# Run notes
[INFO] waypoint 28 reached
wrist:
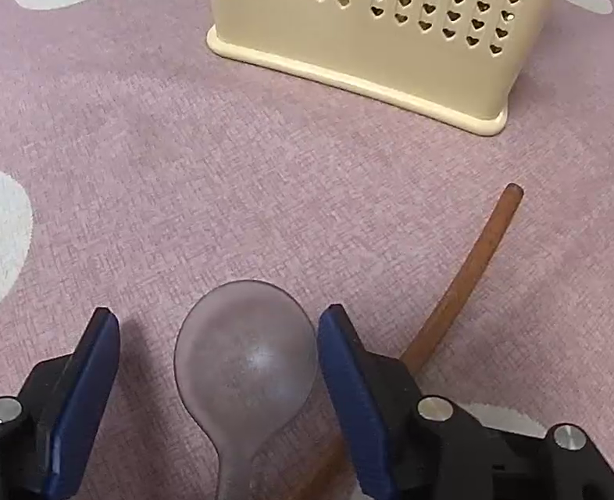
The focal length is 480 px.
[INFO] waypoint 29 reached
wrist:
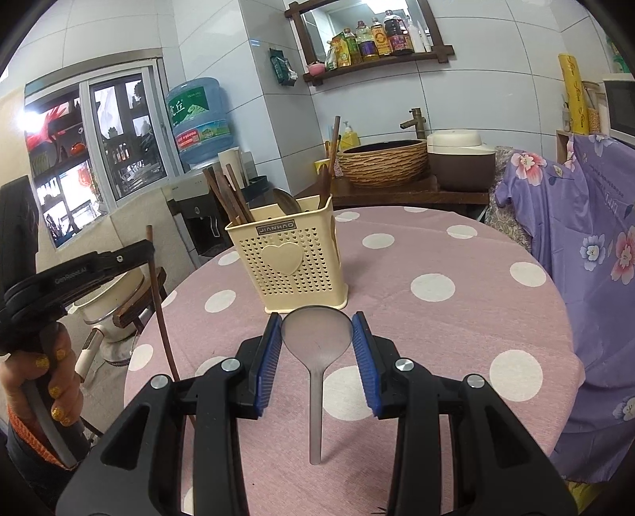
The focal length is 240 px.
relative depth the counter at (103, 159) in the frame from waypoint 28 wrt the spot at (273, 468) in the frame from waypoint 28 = 4.5 cm.
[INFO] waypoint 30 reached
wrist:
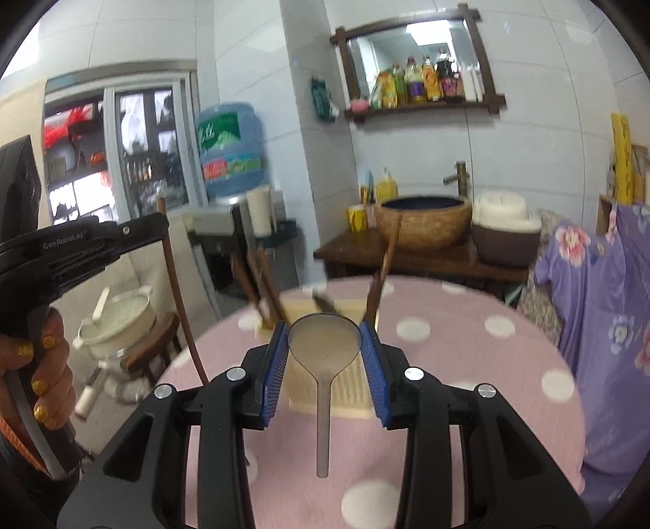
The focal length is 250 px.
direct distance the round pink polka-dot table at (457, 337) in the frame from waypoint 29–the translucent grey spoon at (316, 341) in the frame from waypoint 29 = 21.8 cm.
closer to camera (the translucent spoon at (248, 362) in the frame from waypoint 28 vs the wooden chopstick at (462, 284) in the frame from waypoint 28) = The translucent spoon.
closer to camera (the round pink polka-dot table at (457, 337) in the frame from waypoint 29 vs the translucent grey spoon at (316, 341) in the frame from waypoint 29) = The translucent grey spoon.
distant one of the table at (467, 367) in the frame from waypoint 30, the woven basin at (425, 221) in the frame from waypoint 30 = The woven basin.
